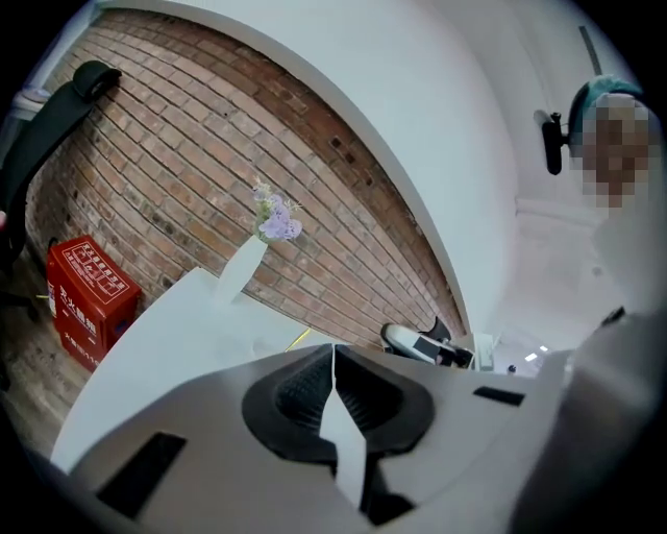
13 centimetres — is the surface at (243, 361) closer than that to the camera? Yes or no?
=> no
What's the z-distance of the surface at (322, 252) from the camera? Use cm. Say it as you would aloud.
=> sixty-one centimetres
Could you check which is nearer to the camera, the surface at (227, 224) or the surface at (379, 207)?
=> the surface at (227, 224)
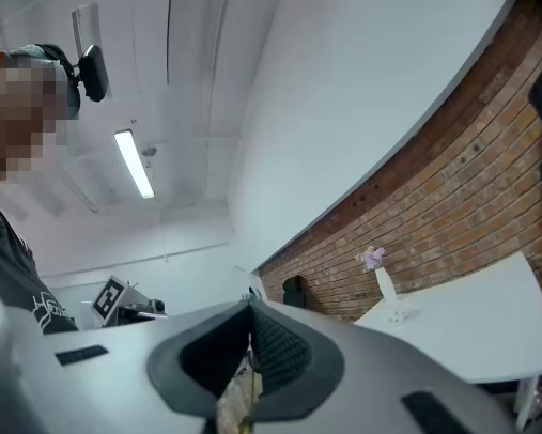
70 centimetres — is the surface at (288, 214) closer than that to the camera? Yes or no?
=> no
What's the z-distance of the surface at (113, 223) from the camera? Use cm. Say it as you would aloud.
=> two hundred fifty centimetres
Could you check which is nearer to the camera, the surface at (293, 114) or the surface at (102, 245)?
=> the surface at (293, 114)
